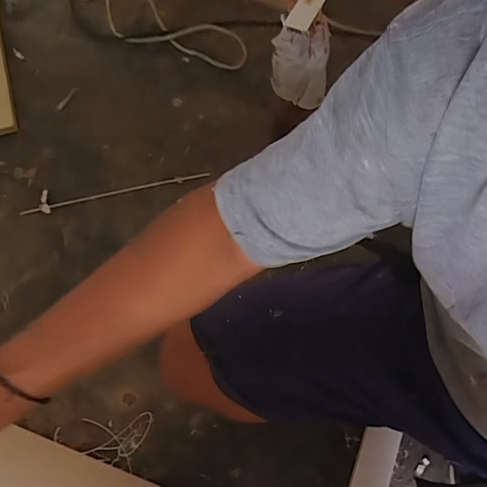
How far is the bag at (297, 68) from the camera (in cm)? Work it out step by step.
Endpoints: (318, 16), (315, 108)
Actual size ≈ 16.2 cm
Size in pixels = √((318 − 315)² + (108 − 16)²) = 92 px
Focal length ≈ 430 px
Distance from the camera = focal length × actual size ÷ size in pixels = 430 × 16.2 ÷ 92 = 75.7 cm
